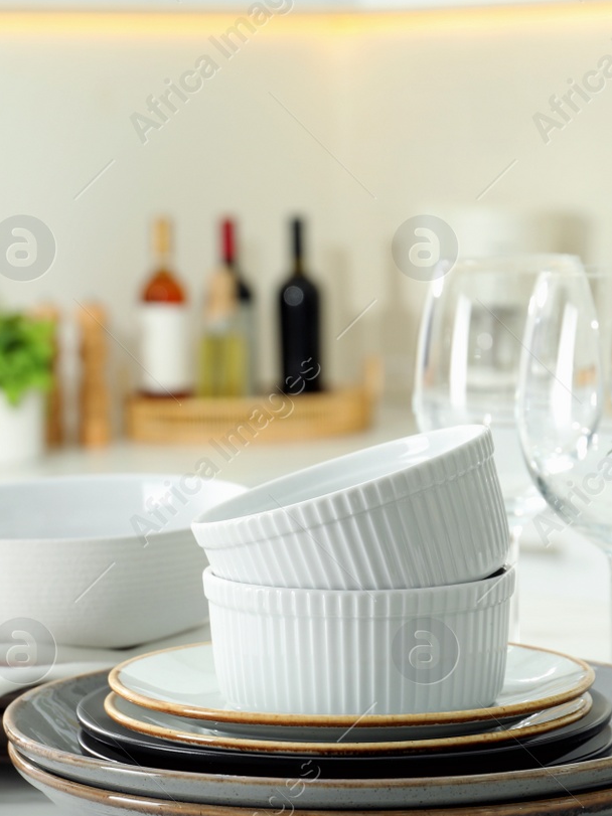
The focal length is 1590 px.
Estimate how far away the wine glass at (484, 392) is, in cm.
88.2
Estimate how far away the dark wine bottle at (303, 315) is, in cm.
280.1
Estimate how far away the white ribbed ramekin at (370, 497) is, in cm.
61.3
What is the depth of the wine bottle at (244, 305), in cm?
278.7
